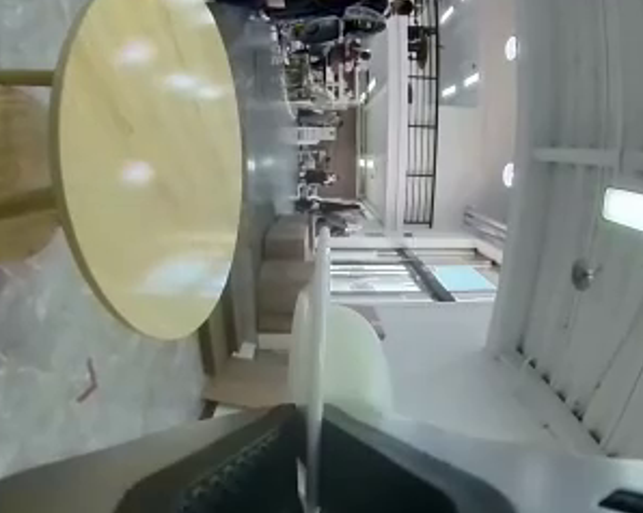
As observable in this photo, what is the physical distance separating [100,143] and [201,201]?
27.1 cm

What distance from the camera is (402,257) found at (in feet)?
19.403

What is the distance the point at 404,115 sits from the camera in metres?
6.176

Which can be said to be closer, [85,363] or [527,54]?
[85,363]

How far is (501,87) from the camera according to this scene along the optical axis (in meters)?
5.299

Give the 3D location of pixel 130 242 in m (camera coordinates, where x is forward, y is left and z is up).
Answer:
(0.335, 0.215, 0.015)

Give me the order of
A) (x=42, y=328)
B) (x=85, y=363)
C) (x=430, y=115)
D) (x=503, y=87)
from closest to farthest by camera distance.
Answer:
(x=42, y=328)
(x=85, y=363)
(x=503, y=87)
(x=430, y=115)

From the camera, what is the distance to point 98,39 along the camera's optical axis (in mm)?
236

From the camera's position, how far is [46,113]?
1.846ft

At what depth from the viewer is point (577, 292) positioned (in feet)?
6.752

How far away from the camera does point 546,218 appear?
7.859 ft

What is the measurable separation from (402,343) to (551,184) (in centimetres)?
194.1

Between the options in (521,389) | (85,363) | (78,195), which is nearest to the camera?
(78,195)

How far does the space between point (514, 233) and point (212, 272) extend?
266.8 centimetres

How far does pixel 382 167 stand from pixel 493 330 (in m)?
4.443

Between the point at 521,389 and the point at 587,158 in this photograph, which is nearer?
the point at 587,158

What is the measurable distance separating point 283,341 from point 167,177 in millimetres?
2716

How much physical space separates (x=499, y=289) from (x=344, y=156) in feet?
15.174

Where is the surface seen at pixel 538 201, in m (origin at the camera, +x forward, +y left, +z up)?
(2.387, -1.766, 0.440)

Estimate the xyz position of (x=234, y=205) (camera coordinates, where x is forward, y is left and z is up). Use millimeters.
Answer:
(730, 201, 117)

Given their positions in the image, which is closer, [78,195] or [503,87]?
[78,195]

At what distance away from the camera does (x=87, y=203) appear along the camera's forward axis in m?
0.257

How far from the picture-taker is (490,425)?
2148 mm
